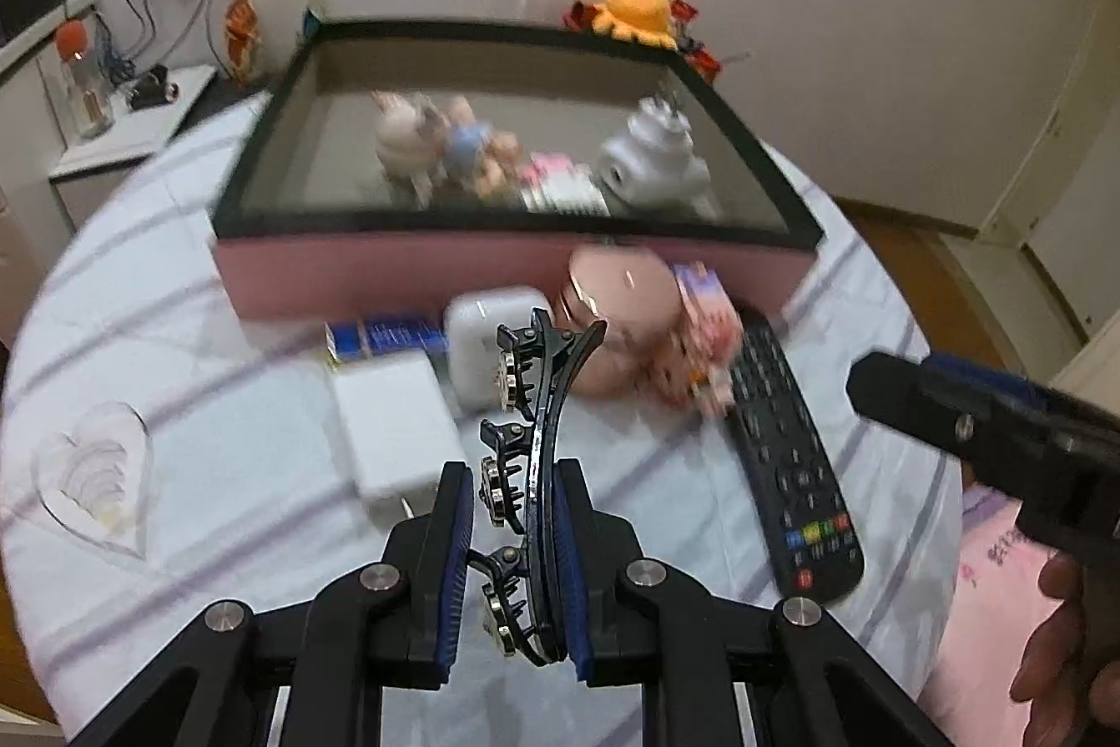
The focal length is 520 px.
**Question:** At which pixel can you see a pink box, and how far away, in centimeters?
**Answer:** [518, 276], 21.9 cm

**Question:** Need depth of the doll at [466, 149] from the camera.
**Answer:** approximately 25.1 cm

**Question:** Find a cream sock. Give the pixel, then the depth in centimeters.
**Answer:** I can't answer that: there isn't a cream sock in the photo.

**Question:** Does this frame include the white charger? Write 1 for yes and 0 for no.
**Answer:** 1

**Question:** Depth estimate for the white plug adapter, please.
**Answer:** approximately 27.3 cm

